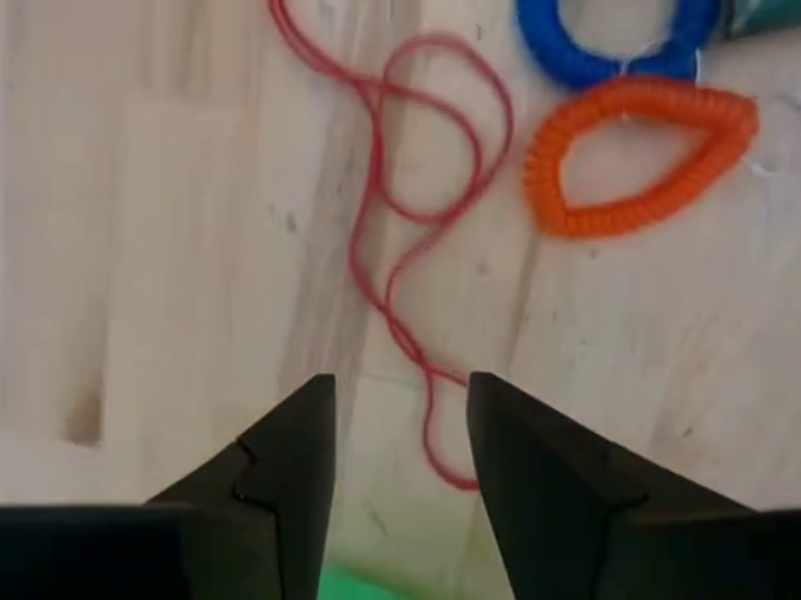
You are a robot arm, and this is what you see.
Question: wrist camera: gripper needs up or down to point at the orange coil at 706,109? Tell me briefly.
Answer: Up.

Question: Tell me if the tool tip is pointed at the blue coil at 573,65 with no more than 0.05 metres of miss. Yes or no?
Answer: No

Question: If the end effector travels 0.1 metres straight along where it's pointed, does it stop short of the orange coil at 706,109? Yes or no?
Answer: No

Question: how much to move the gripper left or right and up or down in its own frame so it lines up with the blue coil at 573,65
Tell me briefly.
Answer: Move 0.051 metres to the right and 0.065 metres up.

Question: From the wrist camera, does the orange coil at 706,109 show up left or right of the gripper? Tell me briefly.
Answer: Right, no doubt.

